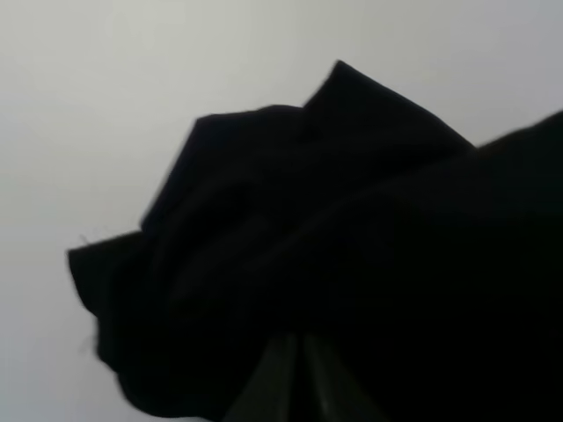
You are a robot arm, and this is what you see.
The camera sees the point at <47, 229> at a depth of 24.9 cm.
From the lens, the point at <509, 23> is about 22.6 cm away.
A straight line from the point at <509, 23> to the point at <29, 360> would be 25.2 cm long.
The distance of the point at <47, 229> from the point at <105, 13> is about 10.8 cm.
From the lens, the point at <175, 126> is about 24.6 cm away.
